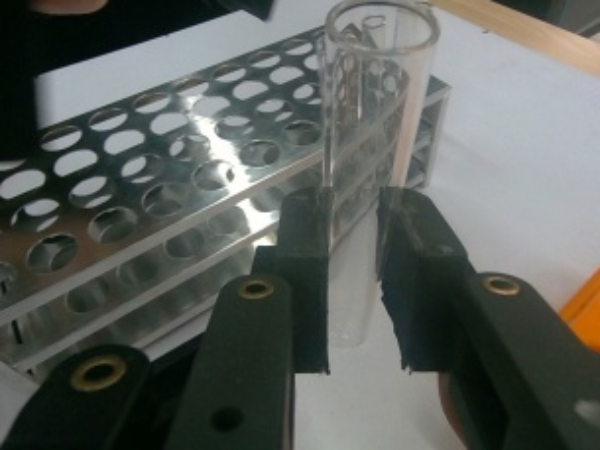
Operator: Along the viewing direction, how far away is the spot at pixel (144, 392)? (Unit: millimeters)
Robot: 60 millimeters
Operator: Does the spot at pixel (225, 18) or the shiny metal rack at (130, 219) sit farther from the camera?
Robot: The spot at pixel (225, 18)
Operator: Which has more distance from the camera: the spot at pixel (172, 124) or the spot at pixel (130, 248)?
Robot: The spot at pixel (172, 124)
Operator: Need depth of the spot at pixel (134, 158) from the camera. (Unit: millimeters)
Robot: 199 millimeters
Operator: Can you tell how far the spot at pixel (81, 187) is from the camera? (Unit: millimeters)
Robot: 189 millimeters
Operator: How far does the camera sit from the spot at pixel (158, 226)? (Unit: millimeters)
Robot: 173 millimeters
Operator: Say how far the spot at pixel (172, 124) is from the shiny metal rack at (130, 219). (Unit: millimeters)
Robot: 60 millimeters
